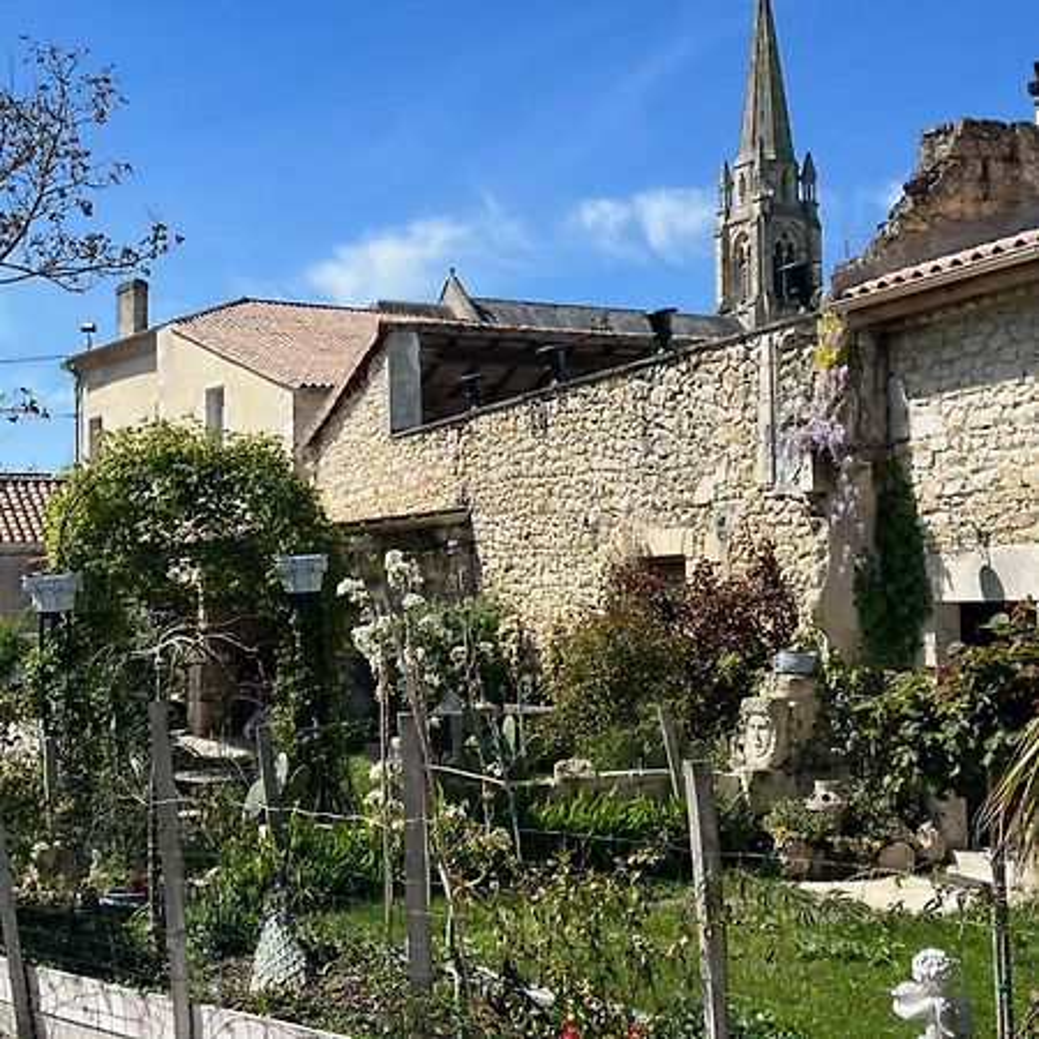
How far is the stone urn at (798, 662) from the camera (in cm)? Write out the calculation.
Edges: (773, 660), (817, 664)
True size ≈ 32.3 cm
Size in pixels = √((817 − 773)² + (664 − 660)²) = 44 px
Focal length ≈ 1510 px
Depth = focal length × true size / size in pixels = 1510 × 32.3 / 44 = 1108.5 cm
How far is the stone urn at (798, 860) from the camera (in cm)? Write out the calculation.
Edges: (779, 859), (823, 859)
True size ≈ 27.5 cm
Size in pixels = 823 − 779 = 44 px
Depth = focal length × true size / size in pixels = 1510 × 27.5 / 44 = 943.8 cm
